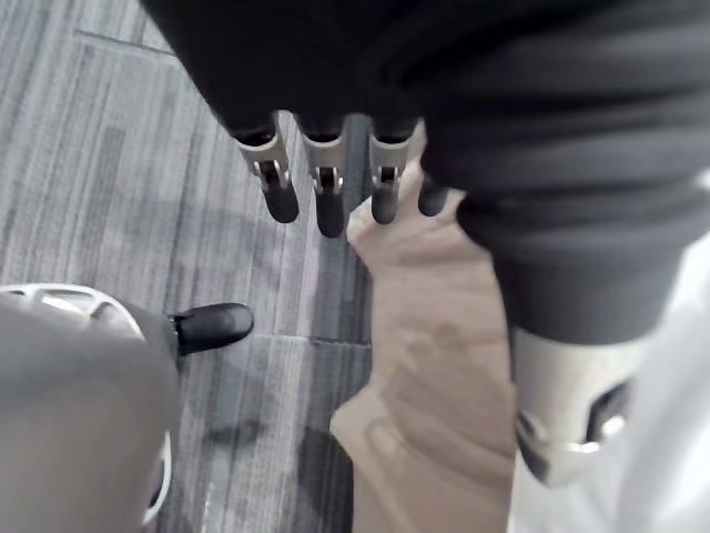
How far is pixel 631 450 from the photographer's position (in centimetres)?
14.8

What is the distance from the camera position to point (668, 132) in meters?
0.046

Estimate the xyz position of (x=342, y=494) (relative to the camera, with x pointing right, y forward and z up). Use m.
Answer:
(-0.042, 0.633, -0.411)

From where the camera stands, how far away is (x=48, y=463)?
139 millimetres

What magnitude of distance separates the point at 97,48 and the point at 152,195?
0.273 meters

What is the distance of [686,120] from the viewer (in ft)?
0.148

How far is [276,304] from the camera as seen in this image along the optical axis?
2.048ft

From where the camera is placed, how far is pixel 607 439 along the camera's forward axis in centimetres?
7.1

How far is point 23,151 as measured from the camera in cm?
52.7

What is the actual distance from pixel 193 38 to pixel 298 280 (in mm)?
583

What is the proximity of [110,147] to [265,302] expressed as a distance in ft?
1.193

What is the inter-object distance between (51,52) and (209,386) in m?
0.620

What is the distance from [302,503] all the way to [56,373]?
572mm

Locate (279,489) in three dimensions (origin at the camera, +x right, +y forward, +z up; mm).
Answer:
(-152, 599, -379)

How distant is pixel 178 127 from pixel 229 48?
2.134 ft

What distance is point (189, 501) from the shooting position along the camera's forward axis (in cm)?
55.8

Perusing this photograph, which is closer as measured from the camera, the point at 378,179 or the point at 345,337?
the point at 378,179

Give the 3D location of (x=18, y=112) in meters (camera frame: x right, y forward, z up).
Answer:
(-0.553, 0.528, 0.261)

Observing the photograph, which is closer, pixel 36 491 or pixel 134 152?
pixel 36 491

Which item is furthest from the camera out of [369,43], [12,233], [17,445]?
[12,233]

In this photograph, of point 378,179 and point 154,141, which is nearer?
point 378,179

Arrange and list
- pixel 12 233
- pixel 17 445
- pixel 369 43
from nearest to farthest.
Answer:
pixel 369 43 < pixel 17 445 < pixel 12 233

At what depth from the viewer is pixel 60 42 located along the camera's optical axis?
21.98 inches
